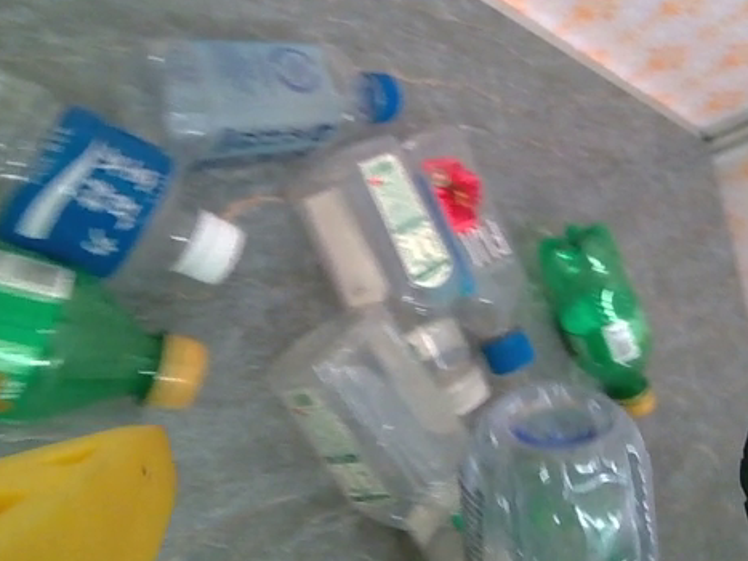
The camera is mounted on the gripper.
If a robot mixed up left and right and fetched what it thought was the right one of the green bottle located at (593, 300) and the white-capped bottle located at (42, 175) in this image, which would it bring, the green bottle located at (593, 300) or the white-capped bottle located at (42, 175)?
A) the white-capped bottle
B) the green bottle
-> A
A curtain drawn across the picture starting from the left side would cover which first, the green bottle located at (593, 300) or the white-capped bottle located at (42, 175)?
A) the white-capped bottle
B) the green bottle
-> A
To move the yellow cap located at (184, 356) toward the frame edge it is already nearest, should the wrist yaw right or left?
A) right
B) left
-> A
Zoomed in at the bottom of this image and scrolling up, which of the white-capped bottle located at (42, 175) or the yellow cap located at (184, 356) comes into view first?
A) the white-capped bottle
B) the yellow cap
-> B
With equal real widths, which would appear wider in the image: the green bottle located at (593, 300) or the yellow cap located at (184, 356)?
A) the green bottle
B) the yellow cap
-> B
If the camera had to dodge the yellow cap located at (184, 356), which way should it dodge, right or left?
A) left
B) right
-> B
